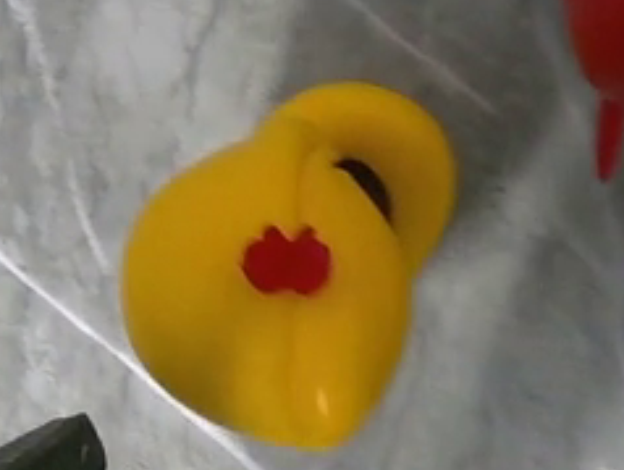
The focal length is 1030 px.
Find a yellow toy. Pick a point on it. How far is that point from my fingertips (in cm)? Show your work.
Where the fingertips would meet: pixel (377, 449), depth ≈ 14.9 cm
Yellow toy: pixel (273, 256), depth ≈ 10.7 cm
Forward = object depth − fingertip depth = 10.7 − 14.9 = -4.2 cm
Right of the fingertips ≈ -0.9 cm
Down from the fingertips ≈ -2.5 cm
Total distance = √(forward² + right² + down²) = √((-4.2)² + (-0.9)² + (-2.5)²) = 5.0 cm
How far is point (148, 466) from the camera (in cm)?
19.1
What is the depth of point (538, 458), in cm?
17.4
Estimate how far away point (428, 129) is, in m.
0.141
